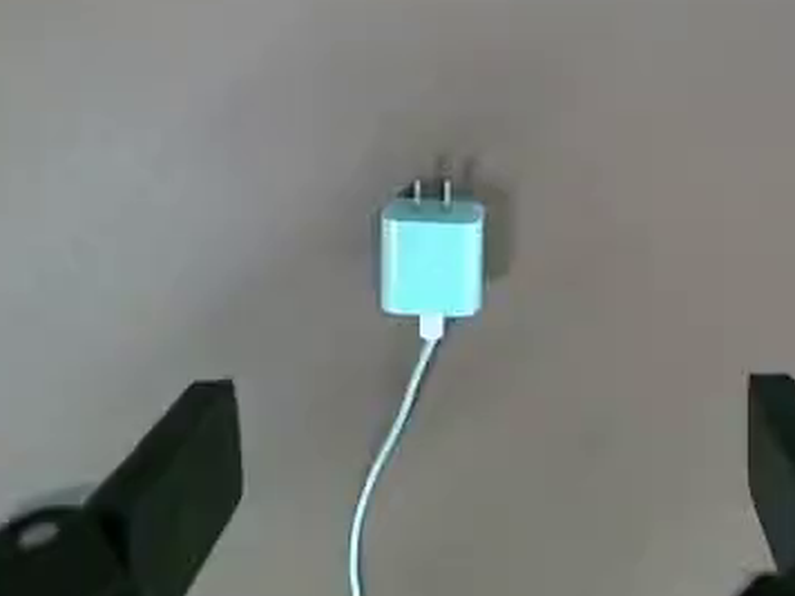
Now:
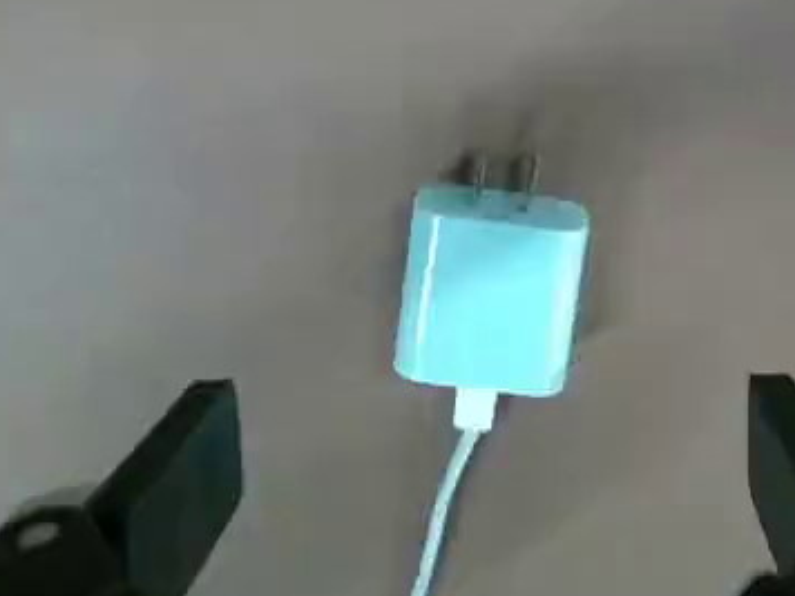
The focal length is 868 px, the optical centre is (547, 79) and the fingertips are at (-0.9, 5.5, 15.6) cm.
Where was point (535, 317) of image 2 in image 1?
[458, 276]
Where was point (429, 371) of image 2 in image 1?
[400, 306]
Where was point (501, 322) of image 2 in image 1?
[438, 279]
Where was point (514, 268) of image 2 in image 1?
[443, 249]
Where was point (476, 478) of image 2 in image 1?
[438, 368]
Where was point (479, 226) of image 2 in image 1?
[420, 225]
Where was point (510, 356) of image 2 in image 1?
[446, 296]
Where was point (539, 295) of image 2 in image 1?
[459, 263]
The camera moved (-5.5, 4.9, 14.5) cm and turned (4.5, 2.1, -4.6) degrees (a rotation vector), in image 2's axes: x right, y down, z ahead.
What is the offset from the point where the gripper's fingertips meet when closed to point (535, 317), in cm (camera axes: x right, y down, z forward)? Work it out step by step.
Same point in image 1: (458, 276)
Lens distortion: small
Without the rotation = (458, 276) rotated by (-4.5, -2.1, 4.6) degrees = (405, 341)
Parallax in x = 405 − 535 = -130 px
Pixels from centre = 405 − 547 = -142 px
Depth = (focal length × move right − pixels from centre × move ahead) ÷ parallax = (868 × (-5.5) − (-142) × 14.5) ÷ (-130) = (-4774 − (-2059)) ÷ (-130) = -2715 ÷ (-130) = 20.9 cm
Right of the camera = (x − centre x) × depth ÷ focal length = (535 − 547) × 20.9 ÷ 868 = -0.3 cm
Down from the camera = (y − centre y) × depth ÷ focal length = (317 − 79) × 20.9 ÷ 868 = 5.7 cm
From the fingertips = (right, down, depth) − fingertips = (-0.3, 5.7, 20.9) − (-0.9, 5.5, 15.6) = (0.6, 0.2, 5.3) cm
Is that point where the fingertips would close? no
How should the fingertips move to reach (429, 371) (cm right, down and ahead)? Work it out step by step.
Same point in image 1: (400, 306)
Lens distortion: small
Without the rotation = (400, 306) rotated by (-4.5, -2.1, 4.6) degrees = (342, 368)
Parallax in x = 342 − 429 = -87 px
Pixels from centre = 342 − 547 = -205 px
Depth = (focal length × move right − pixels from centre × move ahead) ÷ parallax = (868 × (-5.5) − (-205) × 14.5) ÷ (-87) = (-4774 − (-2972.5)) ÷ (-87) = -1801.5 ÷ (-87) = 20.7 cm
Right of the camera = (x − centre x) × depth ÷ focal length = (429 − 547) × 20.7 ÷ 868 = -2.8 cm
Down from the camera = (y − centre y) × depth ÷ focal length = (371 − 79) × 20.7 ÷ 868 = 7.0 cm
From the fingertips = (right, down, depth) − fingertips = (-2.8, 7.0, 20.7) − (-0.9, 5.5, 15.6) = (-1.9, 1.5, 5.1) cm
Is that point where the fingertips would close? no
